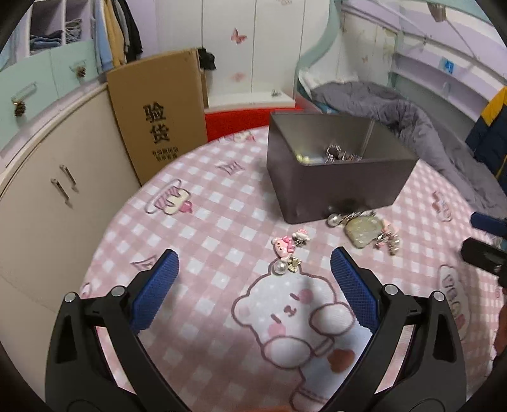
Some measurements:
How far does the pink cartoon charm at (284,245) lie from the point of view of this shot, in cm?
15.1
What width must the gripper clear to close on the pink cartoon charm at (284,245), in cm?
1.6
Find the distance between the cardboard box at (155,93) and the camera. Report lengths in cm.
72.0
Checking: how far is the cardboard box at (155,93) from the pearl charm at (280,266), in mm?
908
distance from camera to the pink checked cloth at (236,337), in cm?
10.6
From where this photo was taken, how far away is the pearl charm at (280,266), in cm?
14.0
